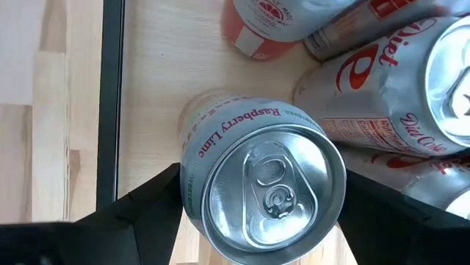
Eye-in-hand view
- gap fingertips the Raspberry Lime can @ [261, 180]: 28 millimetres
